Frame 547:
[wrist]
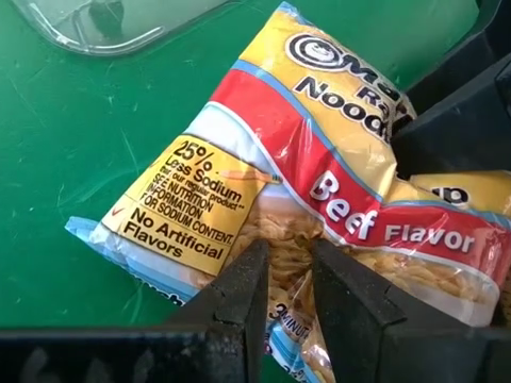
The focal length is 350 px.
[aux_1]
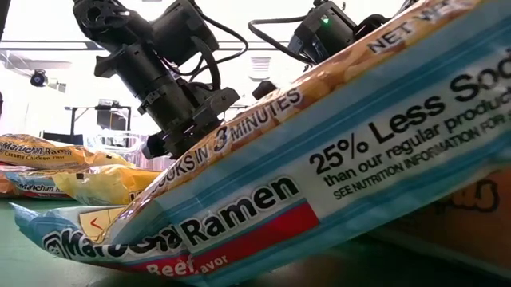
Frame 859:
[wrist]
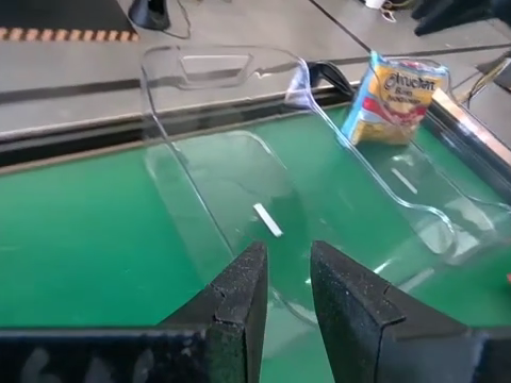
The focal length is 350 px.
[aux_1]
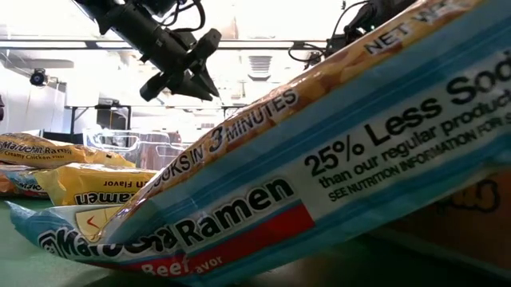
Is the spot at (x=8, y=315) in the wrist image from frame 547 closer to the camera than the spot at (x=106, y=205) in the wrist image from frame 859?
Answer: Yes.
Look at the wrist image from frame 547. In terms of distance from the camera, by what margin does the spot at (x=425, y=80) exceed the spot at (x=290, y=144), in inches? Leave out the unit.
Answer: 1.0
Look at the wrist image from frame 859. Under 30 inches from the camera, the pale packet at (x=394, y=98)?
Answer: Yes.
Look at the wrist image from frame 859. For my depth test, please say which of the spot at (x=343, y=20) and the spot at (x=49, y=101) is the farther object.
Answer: spot at (x=343, y=20)
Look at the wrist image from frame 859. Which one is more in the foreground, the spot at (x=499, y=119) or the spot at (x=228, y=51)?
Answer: spot at (x=228, y=51)
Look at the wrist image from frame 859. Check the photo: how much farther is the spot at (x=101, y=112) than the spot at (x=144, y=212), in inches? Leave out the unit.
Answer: 47.8
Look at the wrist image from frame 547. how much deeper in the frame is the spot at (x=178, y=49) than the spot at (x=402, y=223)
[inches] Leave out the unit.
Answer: 1.5
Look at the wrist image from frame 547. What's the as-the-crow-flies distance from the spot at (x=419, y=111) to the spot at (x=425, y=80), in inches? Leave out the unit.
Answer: 0.4
